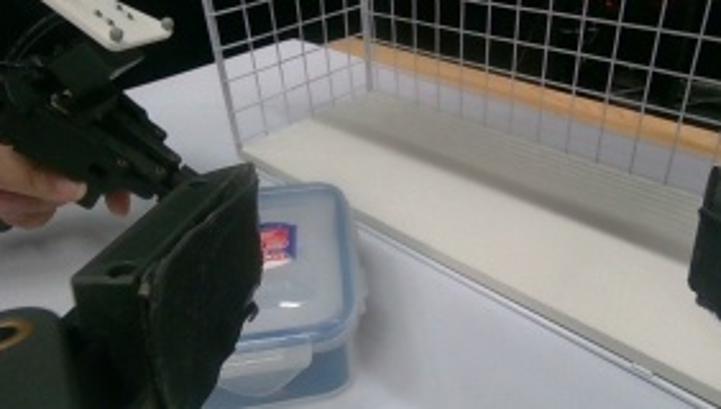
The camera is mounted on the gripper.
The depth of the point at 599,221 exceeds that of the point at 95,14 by 2 inches.
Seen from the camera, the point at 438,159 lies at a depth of 17 inches.
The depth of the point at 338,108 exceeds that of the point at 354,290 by 10 inches.
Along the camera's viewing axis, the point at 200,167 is 19 inches out.
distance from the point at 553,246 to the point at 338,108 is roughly 10 inches
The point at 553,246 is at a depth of 13 inches.
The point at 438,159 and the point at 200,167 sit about 8 inches from each other.
